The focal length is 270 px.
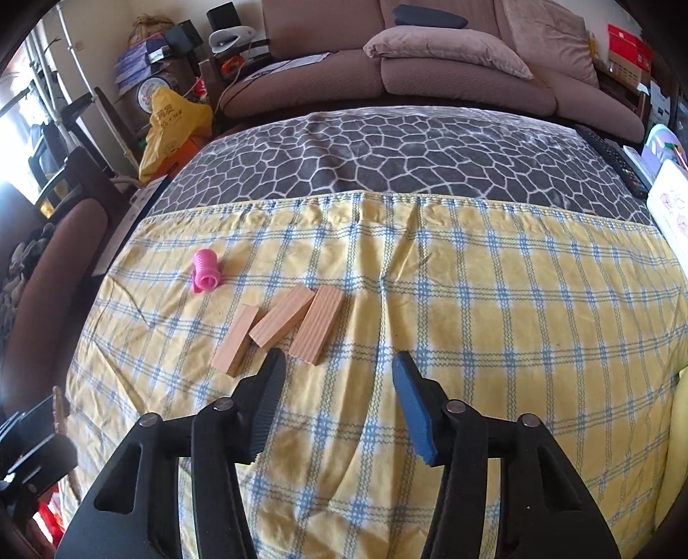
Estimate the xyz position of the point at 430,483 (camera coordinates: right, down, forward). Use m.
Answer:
(0.049, 0.104, 0.105)

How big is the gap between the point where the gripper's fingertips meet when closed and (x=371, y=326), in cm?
3.8

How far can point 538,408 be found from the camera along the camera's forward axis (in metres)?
0.111

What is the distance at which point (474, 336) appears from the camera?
0.146 metres

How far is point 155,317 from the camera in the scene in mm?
200

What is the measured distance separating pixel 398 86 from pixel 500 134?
556 millimetres

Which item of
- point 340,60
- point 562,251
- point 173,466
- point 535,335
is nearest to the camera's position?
point 173,466

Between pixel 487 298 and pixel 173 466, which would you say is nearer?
pixel 173 466

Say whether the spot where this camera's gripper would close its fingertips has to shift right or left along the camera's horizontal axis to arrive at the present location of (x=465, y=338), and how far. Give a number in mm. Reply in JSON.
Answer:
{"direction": "right", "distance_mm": 77}

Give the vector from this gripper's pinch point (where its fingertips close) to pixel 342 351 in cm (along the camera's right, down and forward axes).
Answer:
(0.2, 0.2, 2.5)

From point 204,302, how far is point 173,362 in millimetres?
56

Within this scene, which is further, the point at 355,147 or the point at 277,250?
the point at 355,147

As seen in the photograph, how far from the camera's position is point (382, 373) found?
0.469ft

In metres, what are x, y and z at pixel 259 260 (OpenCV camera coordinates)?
(-0.063, -0.021, 0.210)

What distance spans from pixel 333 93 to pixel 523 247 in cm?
80.4

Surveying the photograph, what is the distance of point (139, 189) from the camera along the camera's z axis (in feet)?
2.376

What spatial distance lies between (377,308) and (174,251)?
0.722ft

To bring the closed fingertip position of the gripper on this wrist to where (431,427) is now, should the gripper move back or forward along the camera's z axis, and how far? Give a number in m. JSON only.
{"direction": "back", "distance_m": 0.060}

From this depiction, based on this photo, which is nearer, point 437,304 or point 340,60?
point 437,304

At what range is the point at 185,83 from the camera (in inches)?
37.82

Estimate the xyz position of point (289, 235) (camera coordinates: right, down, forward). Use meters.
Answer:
(-0.040, -0.042, 0.219)

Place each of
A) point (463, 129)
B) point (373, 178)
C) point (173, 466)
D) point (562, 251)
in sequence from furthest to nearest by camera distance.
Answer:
point (463, 129)
point (373, 178)
point (562, 251)
point (173, 466)

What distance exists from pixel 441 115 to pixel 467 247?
0.268 metres

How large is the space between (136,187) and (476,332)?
1.172 m

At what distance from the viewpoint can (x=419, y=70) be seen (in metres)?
0.574

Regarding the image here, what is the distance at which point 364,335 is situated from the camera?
0.157 m

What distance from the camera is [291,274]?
19.6 centimetres
